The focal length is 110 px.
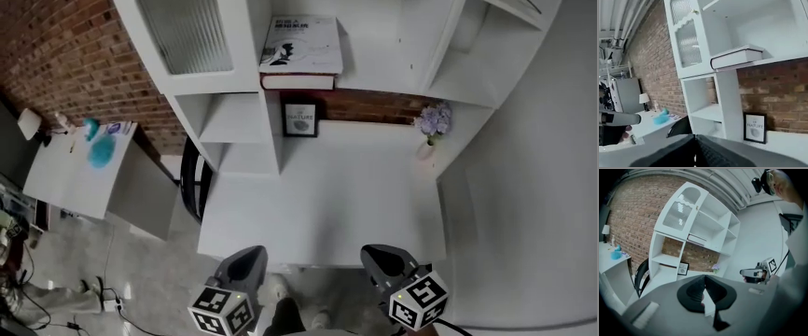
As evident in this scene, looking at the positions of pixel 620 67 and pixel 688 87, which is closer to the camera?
pixel 688 87

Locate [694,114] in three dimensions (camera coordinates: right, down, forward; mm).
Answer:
(-61, 231, 811)

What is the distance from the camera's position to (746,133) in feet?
2.584

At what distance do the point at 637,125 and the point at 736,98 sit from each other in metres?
1.386

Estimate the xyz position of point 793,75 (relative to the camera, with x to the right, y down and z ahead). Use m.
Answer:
(0.576, -0.048, 0.602)

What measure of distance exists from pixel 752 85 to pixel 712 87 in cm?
37.5

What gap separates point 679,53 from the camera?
73.1cm

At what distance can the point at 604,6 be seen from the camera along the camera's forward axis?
52.98 inches

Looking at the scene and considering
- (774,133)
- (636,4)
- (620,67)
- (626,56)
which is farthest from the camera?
(626,56)

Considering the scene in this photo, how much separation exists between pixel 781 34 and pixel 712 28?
16.10 inches

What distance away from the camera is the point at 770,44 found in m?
0.595

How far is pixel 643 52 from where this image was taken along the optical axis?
1.982 metres

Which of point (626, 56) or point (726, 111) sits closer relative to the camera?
point (726, 111)

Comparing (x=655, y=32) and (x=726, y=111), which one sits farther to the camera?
(x=655, y=32)

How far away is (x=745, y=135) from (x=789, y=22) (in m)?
0.816

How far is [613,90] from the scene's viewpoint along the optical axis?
208.9 cm

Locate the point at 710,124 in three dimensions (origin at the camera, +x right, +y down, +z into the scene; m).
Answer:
(0.067, 0.383, 0.981)

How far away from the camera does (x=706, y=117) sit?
73.6 cm

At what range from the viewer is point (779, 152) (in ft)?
1.825

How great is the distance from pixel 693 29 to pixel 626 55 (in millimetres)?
3271

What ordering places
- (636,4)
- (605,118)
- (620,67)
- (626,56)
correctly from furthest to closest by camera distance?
1. (626,56)
2. (620,67)
3. (636,4)
4. (605,118)

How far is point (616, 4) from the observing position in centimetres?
141.8

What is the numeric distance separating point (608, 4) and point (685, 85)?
2.238 metres
